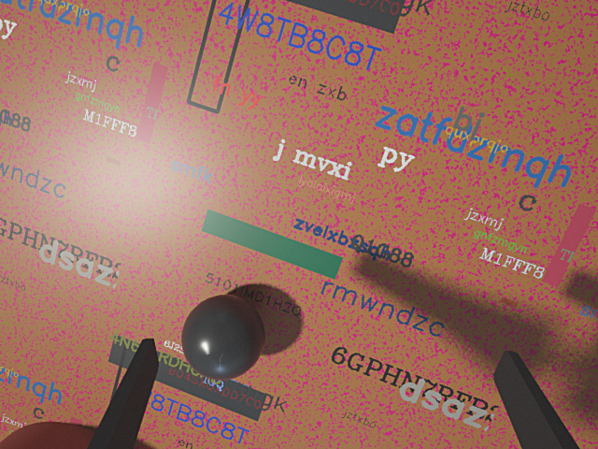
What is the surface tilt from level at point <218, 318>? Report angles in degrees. 49
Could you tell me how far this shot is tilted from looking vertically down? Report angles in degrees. 13
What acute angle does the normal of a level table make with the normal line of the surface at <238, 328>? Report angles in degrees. 51
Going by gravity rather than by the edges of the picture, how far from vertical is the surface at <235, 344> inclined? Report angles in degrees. 53
